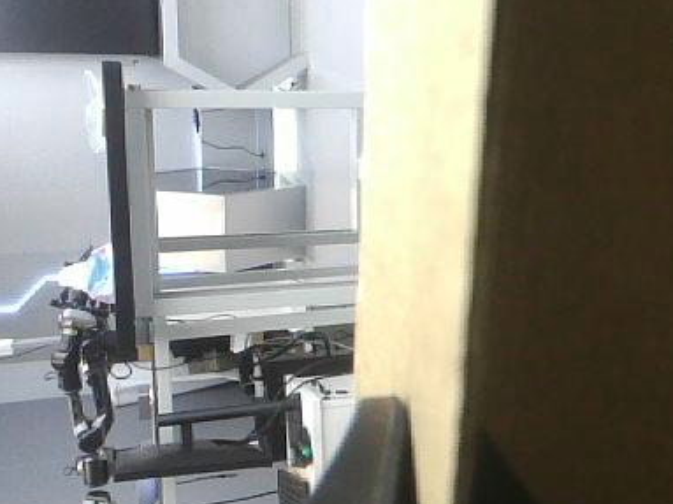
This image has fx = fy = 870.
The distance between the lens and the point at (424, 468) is 10 centimetres.
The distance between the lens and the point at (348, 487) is 9 centimetres.
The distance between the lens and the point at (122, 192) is 250 centimetres.
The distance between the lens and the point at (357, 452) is 10 centimetres.
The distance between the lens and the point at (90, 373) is 298 centimetres.
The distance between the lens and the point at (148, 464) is 251 centimetres.
